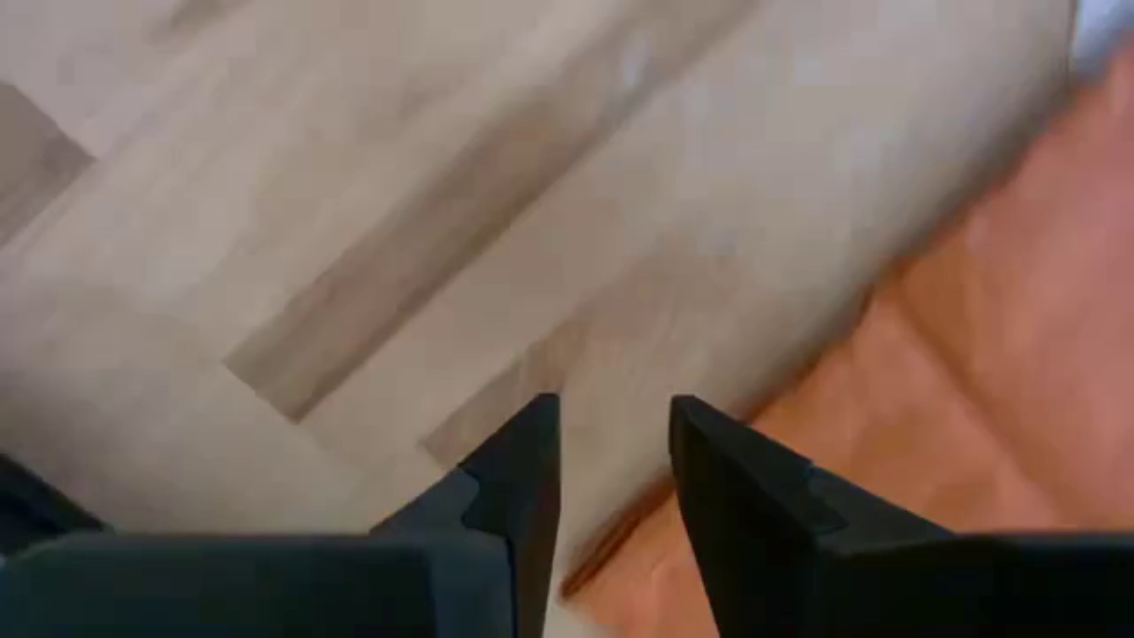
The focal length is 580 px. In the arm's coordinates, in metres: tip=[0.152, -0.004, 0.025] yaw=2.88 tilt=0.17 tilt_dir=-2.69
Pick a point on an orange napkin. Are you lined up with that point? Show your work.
Orange napkin: pixel (993, 355)
Going straight down, the gripper lands at: (595, 368)
Gap right in the picture: about 0.112 m
Gap up in the picture: about -0.002 m
Picture right, in the arm's axes = (cos(yaw), sin(yaw)) = (cos(2.88), sin(2.88)) = (-0.966, 0.259)
Picture up, in the arm's axes = (-sin(yaw), cos(yaw)) = (-0.259, -0.966)
Move = gap right * picture right + gap up * picture up = 0.112 * (-0.966, 0.259) + (-0.002) * (-0.259, -0.966) = (-0.108, 0.031) m
Goal = tip + move = (0.152, -0.004) + (-0.108, 0.031) = (0.044, 0.027) m
Distance to move = sqrt((-0.108)^2 + 0.031^2) = 0.112 m
Lined up (within 0.02 m)? 0.112 >= 0.02, so no
